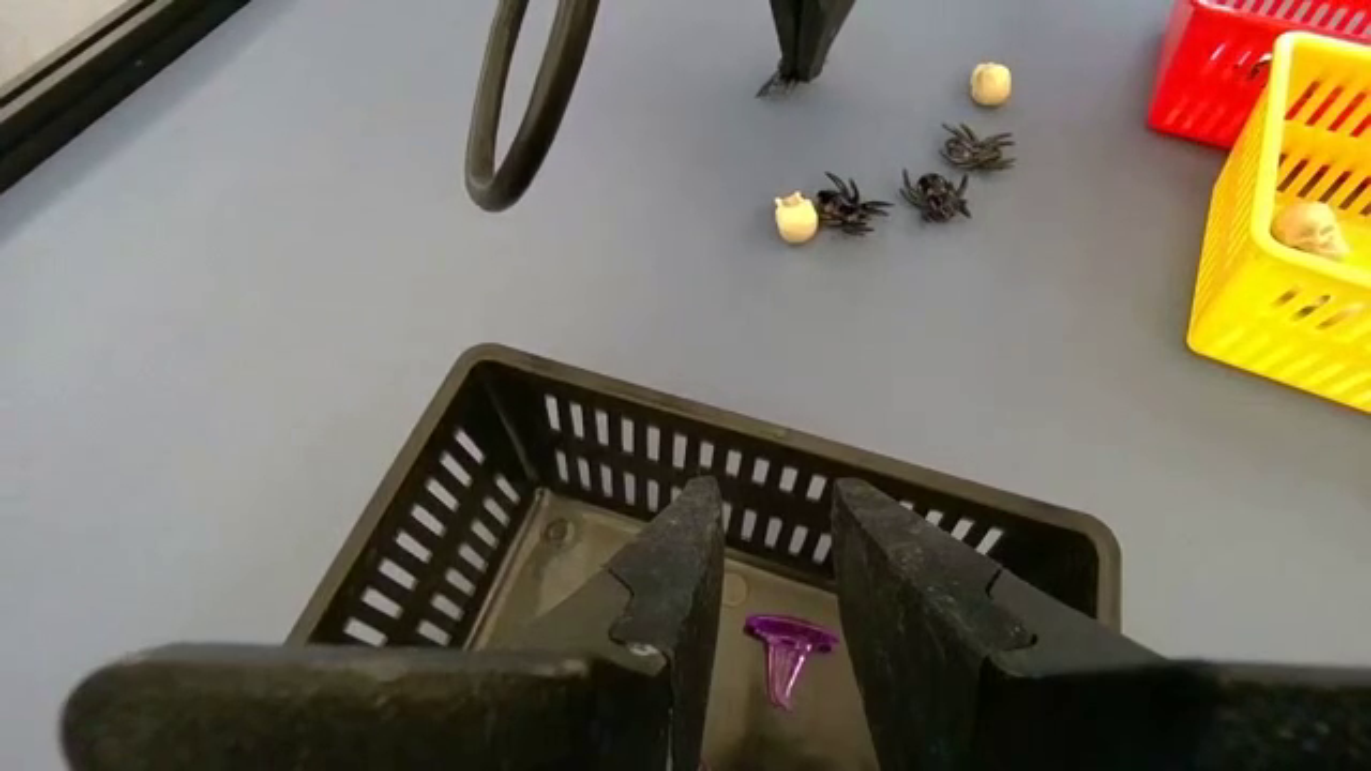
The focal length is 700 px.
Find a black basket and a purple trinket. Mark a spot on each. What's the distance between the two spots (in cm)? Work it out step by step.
Black basket: pixel (429, 534), depth ≈ 16.2 cm
Purple trinket: pixel (782, 656), depth ≈ 17.9 cm
Offset in the image plane ≈ 9.2 cm
Depth offset = 17.9 − 16.2 = 1.7 cm
Distance = √(offset in the image plane² + depth offset²) = √(9.2² + 1.7²) = 9.4 cm
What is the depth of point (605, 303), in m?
0.245
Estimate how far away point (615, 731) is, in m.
0.041
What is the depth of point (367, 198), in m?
0.272
